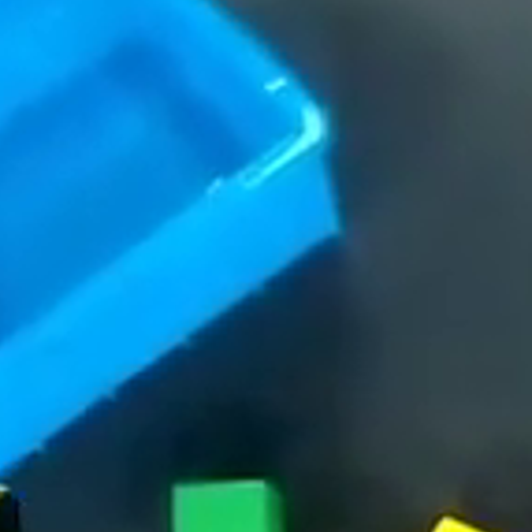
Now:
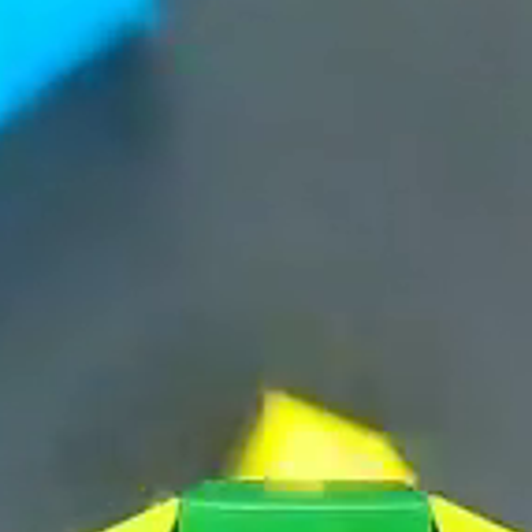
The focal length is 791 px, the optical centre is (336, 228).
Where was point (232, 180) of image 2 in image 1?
[404, 355]
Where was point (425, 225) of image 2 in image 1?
out of view
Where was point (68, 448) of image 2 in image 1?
out of view
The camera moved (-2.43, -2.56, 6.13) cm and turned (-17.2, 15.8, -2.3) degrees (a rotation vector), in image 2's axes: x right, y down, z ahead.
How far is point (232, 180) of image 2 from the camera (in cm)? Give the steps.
Match in image 1: (404, 355)
Lens distortion: small
Corrected for the turn = (404, 355) rotated by (17.2, -15.8, 2.3) degrees = (182, 113)
Parallax in y = 113 − 180 = -67 px
Pixels from centre = 113 − 228 = -115 px
Depth = (focal length × move down − pixels from centre × move ahead) / parallax = (791 × (-2.56) − (-115) × 6.13) / (-67) = (-2024.96 − (-704.95)) / (-67) = -1320.01 / (-67) = 19.7 cm
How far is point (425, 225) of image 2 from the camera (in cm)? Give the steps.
Match in image 1: out of view, so can't triangulate
Estimated depth ≈ 21.1 cm
